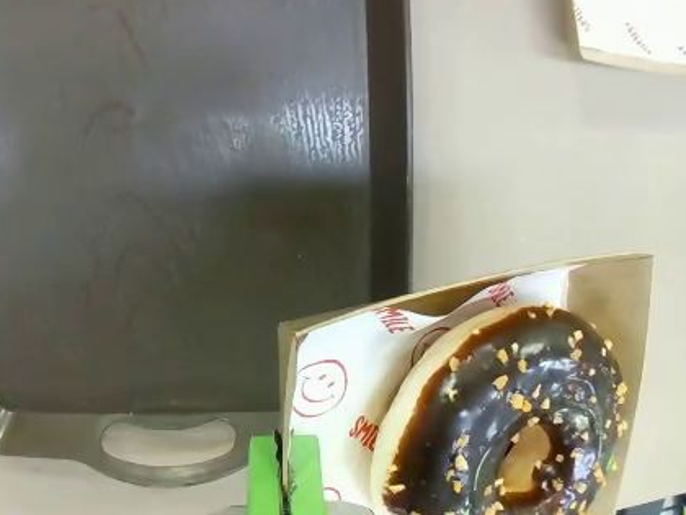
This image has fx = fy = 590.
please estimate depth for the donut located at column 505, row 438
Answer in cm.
15.8 centimetres
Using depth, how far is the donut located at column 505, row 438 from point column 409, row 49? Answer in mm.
201 millimetres
